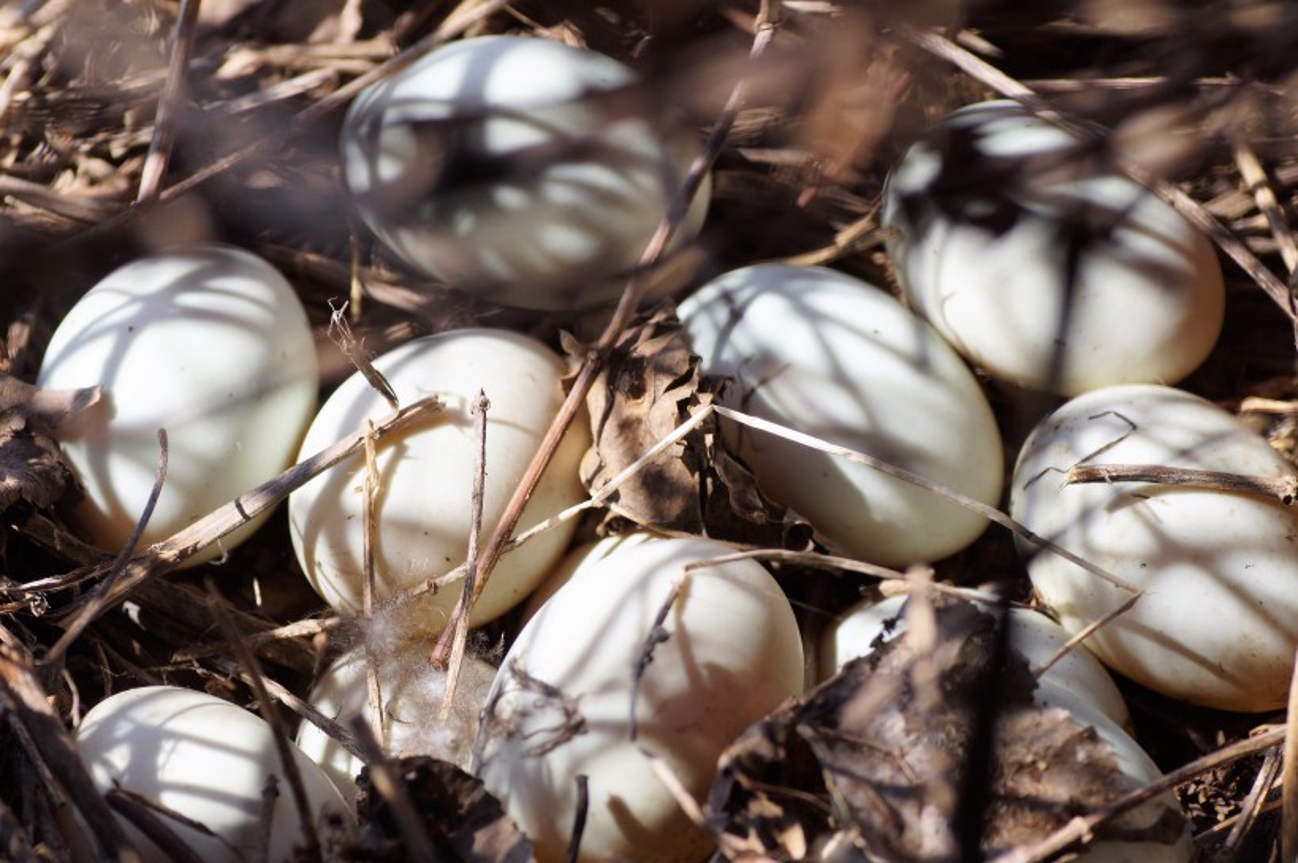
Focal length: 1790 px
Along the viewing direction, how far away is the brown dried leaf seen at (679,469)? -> It's about 0.277 m away.
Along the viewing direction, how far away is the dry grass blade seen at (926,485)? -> It's about 0.268 m away.
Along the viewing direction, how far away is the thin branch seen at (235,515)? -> It's about 0.277 m away.
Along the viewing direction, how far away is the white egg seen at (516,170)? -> It's about 0.287 m away.
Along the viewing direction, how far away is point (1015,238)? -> It's about 0.283 m away.
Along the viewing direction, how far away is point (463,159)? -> It's about 0.290 m away.
